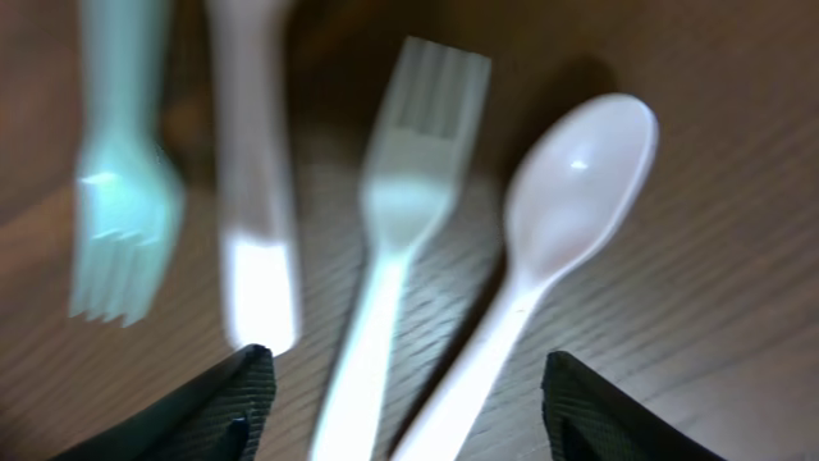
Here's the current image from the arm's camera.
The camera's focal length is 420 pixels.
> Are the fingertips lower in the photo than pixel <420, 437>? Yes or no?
No
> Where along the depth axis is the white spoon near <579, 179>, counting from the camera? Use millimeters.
123 millimeters
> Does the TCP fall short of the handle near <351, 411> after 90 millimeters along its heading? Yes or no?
No
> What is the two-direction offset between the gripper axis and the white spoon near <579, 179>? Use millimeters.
51 millimeters right, 33 millimeters up
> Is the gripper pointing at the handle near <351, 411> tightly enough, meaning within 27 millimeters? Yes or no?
No
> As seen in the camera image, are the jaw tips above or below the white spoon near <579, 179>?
Below
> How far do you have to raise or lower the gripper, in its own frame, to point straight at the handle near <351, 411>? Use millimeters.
55 millimeters down
